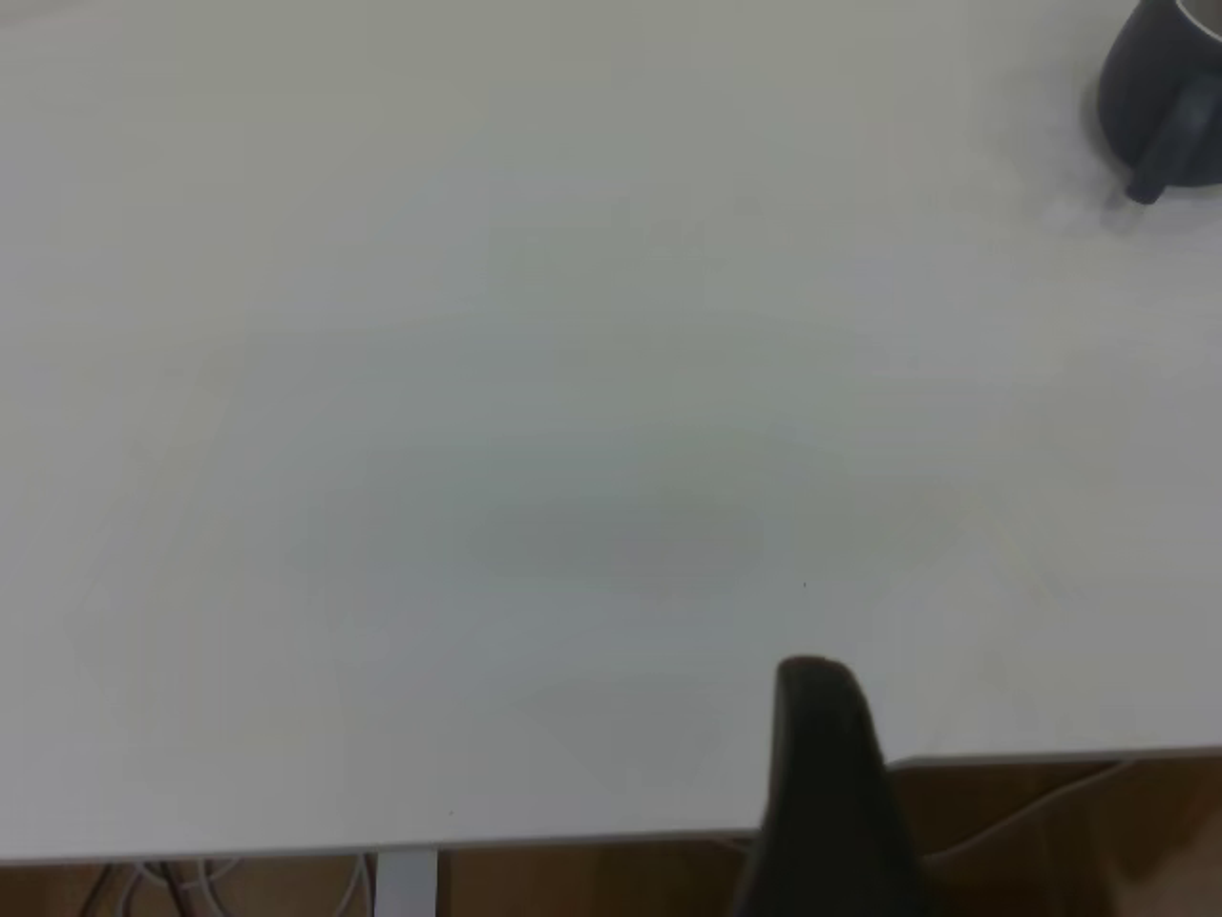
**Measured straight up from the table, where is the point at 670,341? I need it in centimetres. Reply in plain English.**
Its height is 0.0 cm.

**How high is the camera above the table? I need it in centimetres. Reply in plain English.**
It's 46.6 cm up.

